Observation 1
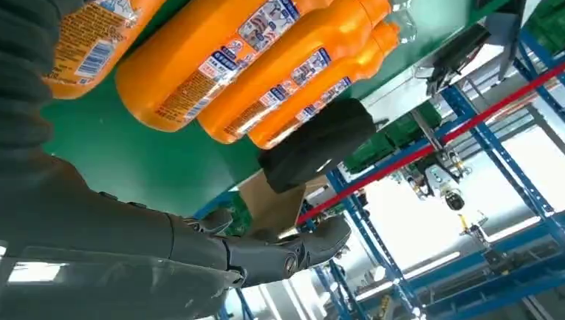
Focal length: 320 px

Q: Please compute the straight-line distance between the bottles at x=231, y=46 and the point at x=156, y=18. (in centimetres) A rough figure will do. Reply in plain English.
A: Somewhere around 8 cm.
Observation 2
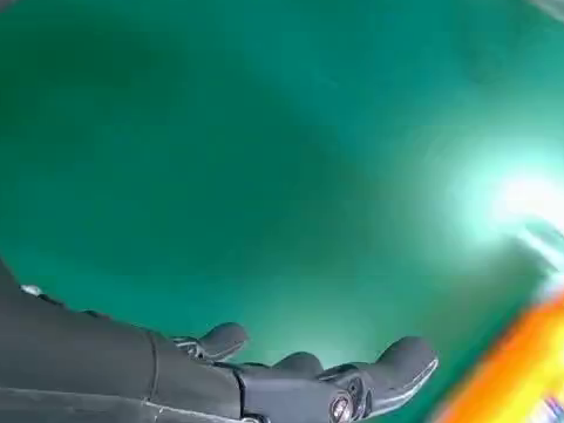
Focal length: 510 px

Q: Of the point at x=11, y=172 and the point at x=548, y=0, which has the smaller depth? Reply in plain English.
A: The point at x=11, y=172 is closer.
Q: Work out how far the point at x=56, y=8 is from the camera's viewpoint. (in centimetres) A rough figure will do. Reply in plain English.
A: About 16 cm from the camera.
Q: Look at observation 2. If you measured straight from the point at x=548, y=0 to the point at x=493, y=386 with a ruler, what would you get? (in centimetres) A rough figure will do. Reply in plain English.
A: Looks like 26 cm.
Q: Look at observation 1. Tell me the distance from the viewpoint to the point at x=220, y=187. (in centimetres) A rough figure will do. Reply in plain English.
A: The camera is 86 cm from the point at x=220, y=187.
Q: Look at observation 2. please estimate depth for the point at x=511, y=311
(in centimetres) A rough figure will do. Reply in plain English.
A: About 40 cm from the camera.
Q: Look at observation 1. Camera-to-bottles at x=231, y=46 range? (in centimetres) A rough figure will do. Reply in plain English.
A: Close to 29 cm.
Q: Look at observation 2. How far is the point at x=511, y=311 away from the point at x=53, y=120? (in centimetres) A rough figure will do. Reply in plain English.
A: Looks like 36 cm.
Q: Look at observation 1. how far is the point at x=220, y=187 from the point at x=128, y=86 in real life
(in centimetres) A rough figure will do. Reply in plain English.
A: Around 57 cm.
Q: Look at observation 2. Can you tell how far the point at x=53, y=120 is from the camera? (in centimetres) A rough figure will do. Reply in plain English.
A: Depth: 17 cm.
